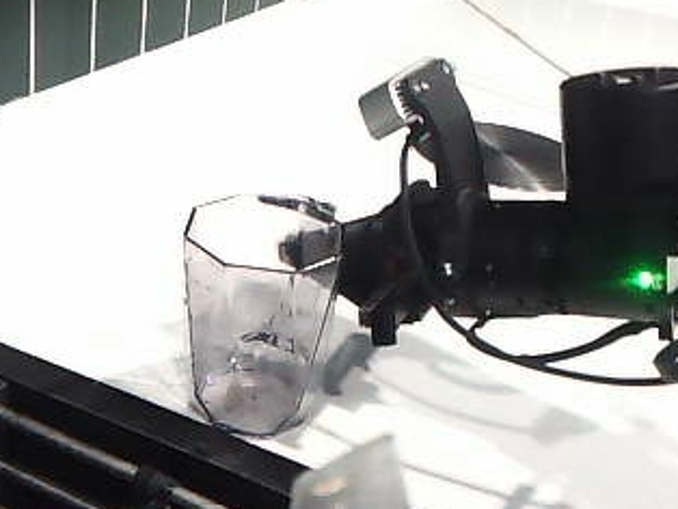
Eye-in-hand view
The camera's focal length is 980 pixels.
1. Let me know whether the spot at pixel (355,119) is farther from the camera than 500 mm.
yes
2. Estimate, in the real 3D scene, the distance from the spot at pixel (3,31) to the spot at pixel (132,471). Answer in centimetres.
35.7 cm
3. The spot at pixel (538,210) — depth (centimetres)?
47.4 cm
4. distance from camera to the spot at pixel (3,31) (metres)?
0.670 m
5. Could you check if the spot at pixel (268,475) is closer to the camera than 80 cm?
yes
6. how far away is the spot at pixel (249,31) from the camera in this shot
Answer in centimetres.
100.2 cm
